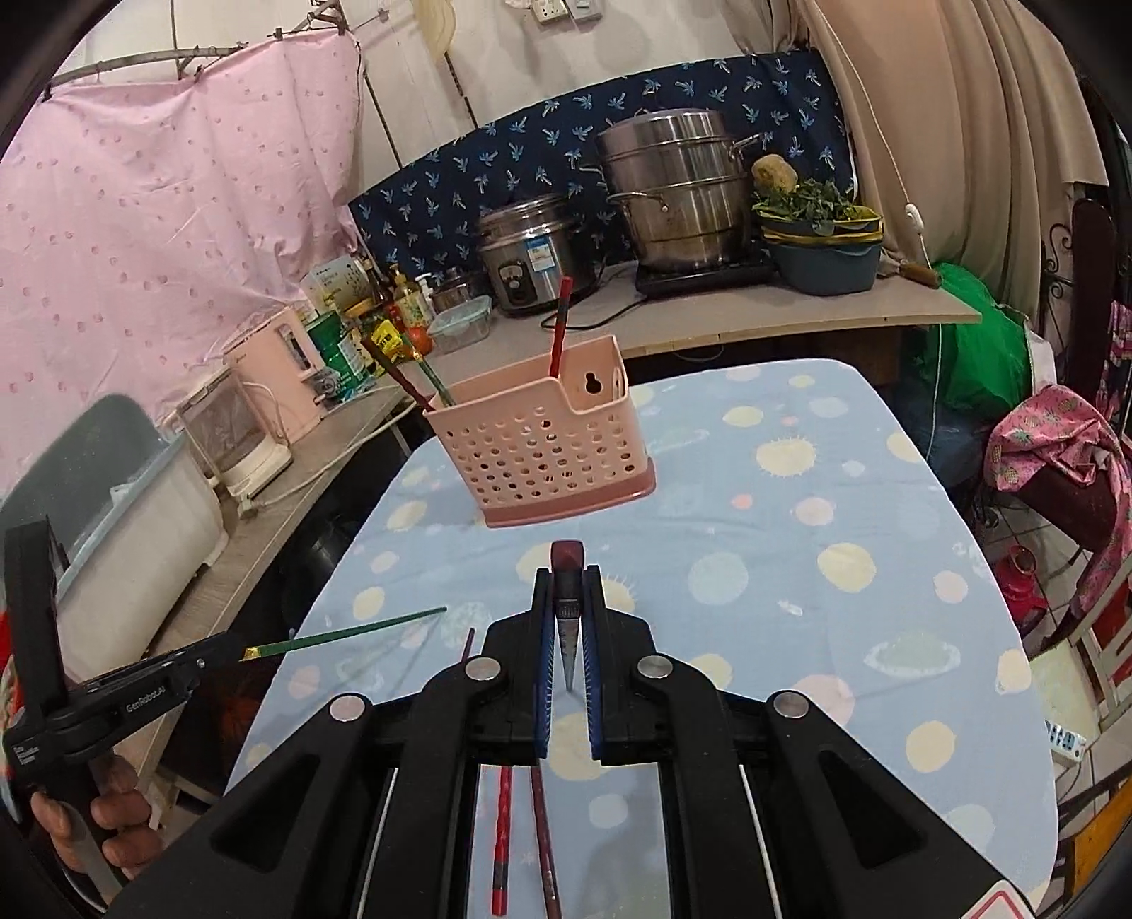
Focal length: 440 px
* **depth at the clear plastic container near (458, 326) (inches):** 35
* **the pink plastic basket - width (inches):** 7
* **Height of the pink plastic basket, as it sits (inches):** 6
